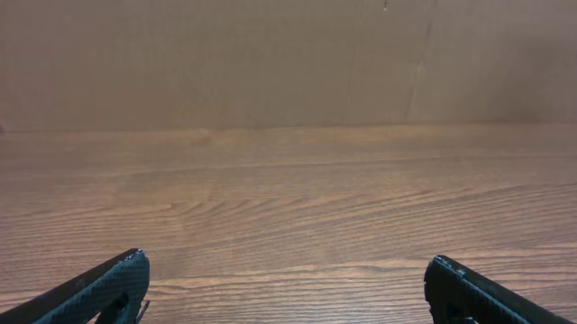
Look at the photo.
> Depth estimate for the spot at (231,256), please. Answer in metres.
The spot at (231,256) sits about 0.312 metres away.
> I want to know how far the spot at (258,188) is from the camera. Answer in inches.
Approximately 16.6 inches.
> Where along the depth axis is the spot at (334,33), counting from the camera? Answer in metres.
I'd estimate 0.537 metres.
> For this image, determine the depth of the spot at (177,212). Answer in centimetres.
The camera is 36.9 centimetres from the spot at (177,212).
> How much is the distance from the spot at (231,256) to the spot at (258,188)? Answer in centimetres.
About 12.8 centimetres apart.
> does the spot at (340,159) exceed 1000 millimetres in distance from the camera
Nope.
